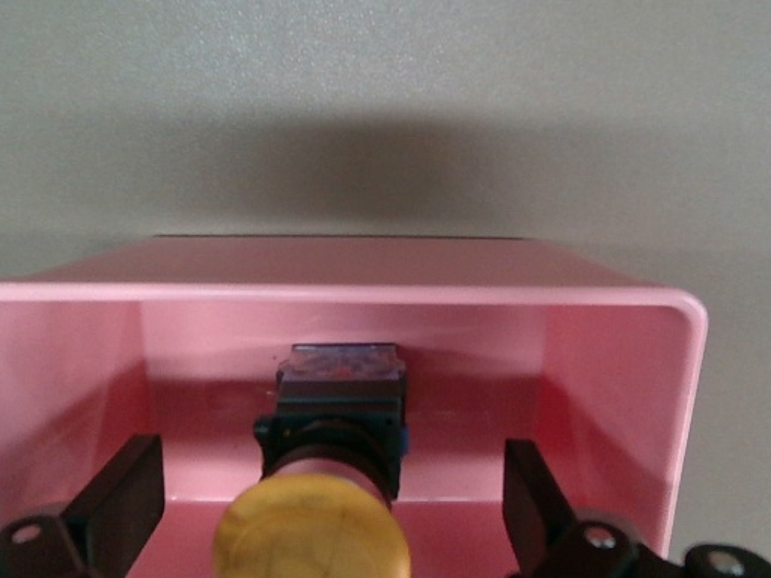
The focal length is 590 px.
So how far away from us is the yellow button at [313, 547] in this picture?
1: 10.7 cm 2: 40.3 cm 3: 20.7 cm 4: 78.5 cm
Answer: 1
